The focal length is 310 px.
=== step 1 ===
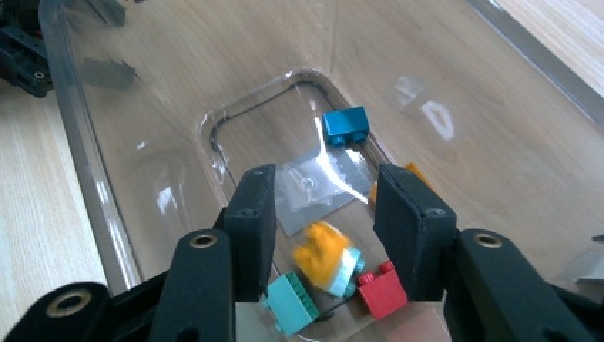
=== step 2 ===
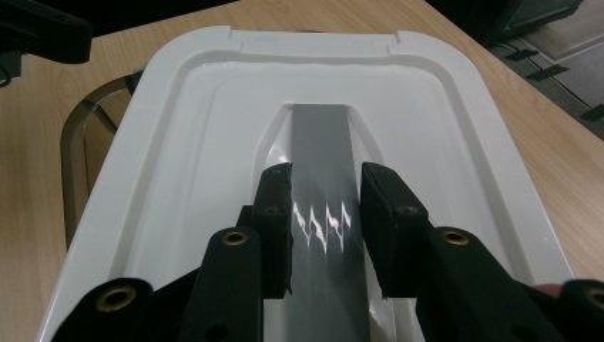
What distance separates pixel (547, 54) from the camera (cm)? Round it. ~142 centimeters.
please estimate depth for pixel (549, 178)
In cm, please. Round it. ~29 centimeters.
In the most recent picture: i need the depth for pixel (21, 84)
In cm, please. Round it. ~33 centimeters.
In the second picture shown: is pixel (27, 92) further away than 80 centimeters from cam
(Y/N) N.
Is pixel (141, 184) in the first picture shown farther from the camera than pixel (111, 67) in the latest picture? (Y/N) N.
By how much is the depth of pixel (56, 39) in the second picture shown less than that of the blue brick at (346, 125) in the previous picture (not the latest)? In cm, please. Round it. 8 centimeters.
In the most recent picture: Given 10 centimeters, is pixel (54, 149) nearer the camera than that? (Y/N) N.
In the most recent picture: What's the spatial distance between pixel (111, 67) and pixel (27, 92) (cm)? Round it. ~9 centimeters.
